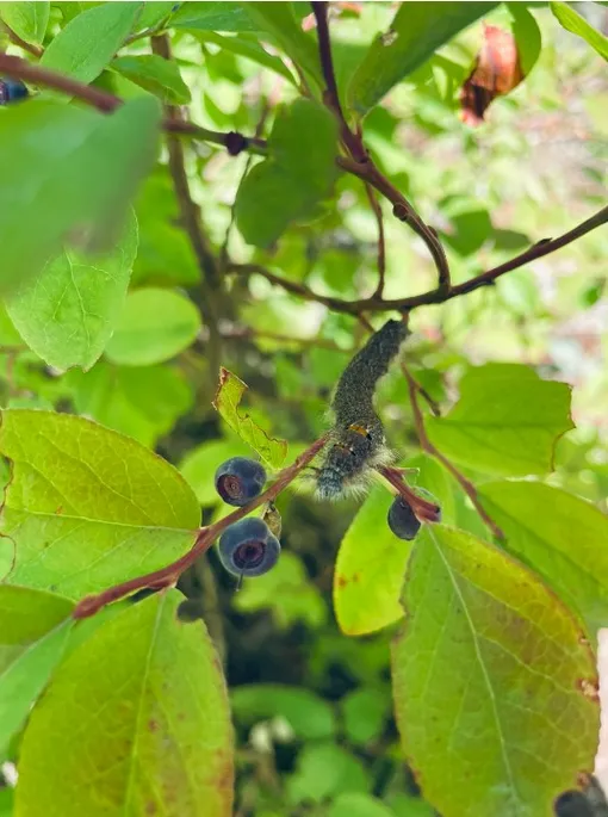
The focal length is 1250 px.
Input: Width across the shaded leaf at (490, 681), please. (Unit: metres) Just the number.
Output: 0.026
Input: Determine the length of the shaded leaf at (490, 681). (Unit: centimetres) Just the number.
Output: 3.8
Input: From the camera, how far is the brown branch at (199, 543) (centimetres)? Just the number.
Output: 15.9
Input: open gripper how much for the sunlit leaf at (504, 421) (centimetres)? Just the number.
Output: 1.9
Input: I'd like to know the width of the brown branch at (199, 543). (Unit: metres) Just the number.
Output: 0.002
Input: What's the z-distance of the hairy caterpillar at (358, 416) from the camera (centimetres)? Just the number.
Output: 17.6
